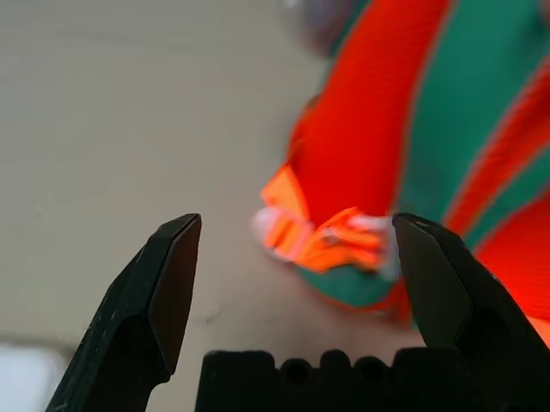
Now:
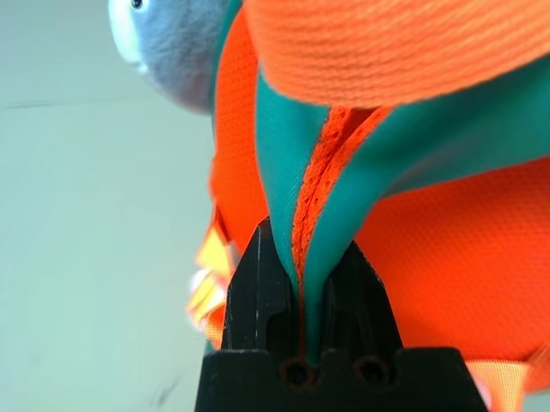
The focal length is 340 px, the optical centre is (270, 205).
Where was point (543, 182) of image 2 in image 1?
out of view
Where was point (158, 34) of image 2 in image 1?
out of view
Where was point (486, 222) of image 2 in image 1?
out of view
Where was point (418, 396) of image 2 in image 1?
on the gripper
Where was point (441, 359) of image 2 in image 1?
on the gripper
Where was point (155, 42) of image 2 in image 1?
out of view
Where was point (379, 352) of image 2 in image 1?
on the gripper
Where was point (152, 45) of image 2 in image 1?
out of view
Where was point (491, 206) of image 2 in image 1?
out of view
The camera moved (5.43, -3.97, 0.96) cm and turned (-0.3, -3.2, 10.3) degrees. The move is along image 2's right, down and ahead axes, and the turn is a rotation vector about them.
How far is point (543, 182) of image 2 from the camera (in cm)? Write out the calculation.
Match in image 1: out of view, so can't triangulate
Depth ≈ 9.9 cm
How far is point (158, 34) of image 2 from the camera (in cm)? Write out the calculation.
Match in image 1: out of view, so can't triangulate
Depth ≈ 14.1 cm
